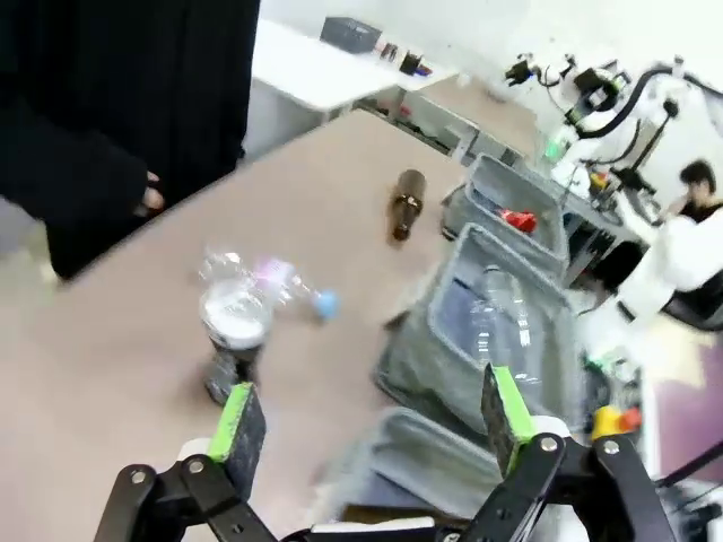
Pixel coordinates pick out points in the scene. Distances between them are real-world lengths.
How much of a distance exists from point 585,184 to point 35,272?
7.931 feet

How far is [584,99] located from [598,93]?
3.1cm

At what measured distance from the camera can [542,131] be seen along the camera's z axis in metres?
2.324

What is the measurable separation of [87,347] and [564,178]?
194.2cm

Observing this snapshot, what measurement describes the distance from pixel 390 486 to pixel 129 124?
1.746ft

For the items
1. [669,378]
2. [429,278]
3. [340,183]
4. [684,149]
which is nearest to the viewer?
[429,278]

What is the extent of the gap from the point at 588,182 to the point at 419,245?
152.8 cm

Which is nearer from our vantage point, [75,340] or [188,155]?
[75,340]

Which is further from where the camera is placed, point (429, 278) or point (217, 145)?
point (217, 145)

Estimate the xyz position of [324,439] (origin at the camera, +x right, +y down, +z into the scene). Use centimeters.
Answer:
(-3.8, 16.3, 38.8)

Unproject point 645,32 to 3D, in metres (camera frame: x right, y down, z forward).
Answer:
(2.066, -1.791, 2.069)

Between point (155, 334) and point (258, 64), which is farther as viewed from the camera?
point (258, 64)

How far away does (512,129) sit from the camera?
6.067ft

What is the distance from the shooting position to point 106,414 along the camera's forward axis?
31.5cm

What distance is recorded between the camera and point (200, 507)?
0.080 metres

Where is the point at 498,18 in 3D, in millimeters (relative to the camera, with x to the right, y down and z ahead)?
(1017, -1934, 2513)

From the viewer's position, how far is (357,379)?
17.79 inches

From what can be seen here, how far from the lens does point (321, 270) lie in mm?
552

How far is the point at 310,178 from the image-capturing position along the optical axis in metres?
0.690

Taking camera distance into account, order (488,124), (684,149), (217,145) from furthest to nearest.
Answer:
(684,149) → (488,124) → (217,145)

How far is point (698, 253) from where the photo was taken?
1.962 ft

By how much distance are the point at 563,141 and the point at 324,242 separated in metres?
2.127

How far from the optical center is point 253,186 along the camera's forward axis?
62.0 centimetres
